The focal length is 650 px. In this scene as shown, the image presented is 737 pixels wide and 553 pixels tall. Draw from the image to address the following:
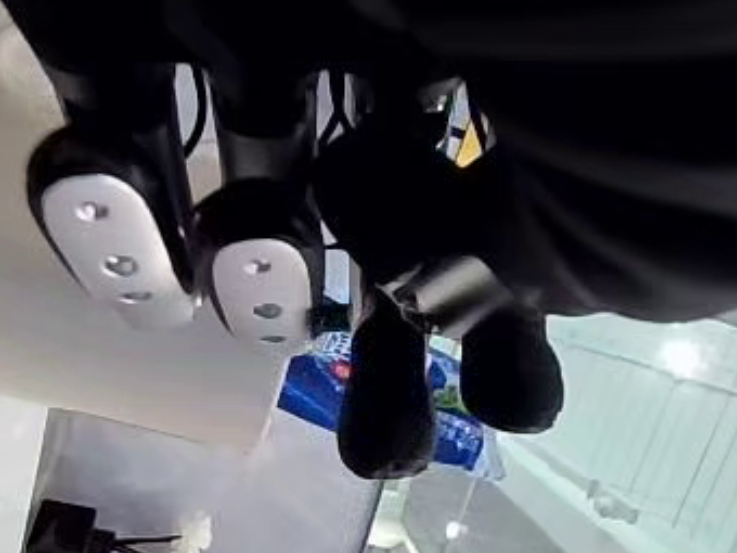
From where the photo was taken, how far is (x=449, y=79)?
9.4 centimetres

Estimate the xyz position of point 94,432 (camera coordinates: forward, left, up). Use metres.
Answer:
(0.560, 0.244, -0.139)

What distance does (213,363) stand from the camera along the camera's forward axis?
172 mm

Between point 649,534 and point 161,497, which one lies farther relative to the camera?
point 649,534

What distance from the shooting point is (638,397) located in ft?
2.280

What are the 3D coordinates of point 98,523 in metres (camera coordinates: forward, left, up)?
(0.564, 0.248, -0.226)

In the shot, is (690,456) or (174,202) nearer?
(174,202)

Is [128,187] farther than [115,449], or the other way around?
[115,449]

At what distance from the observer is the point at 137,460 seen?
57.0 cm

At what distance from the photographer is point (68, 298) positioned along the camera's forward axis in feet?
0.535

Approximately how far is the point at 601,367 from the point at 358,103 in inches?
25.55

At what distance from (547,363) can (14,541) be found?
46.5 cm

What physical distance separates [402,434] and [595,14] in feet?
0.239

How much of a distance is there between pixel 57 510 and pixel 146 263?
49.5 centimetres

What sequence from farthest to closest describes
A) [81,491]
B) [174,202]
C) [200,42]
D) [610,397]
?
[610,397]
[81,491]
[174,202]
[200,42]

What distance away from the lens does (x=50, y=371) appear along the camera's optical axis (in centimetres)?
16.9

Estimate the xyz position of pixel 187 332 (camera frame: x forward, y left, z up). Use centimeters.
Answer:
(16.8, 4.7, -1.5)

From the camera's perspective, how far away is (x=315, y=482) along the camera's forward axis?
0.614 metres

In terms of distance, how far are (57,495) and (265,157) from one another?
1.858 feet

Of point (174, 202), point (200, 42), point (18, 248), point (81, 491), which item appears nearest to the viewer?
point (200, 42)

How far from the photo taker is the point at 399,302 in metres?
0.096

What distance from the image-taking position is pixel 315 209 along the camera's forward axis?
0.098 meters

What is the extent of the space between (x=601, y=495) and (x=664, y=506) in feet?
0.251
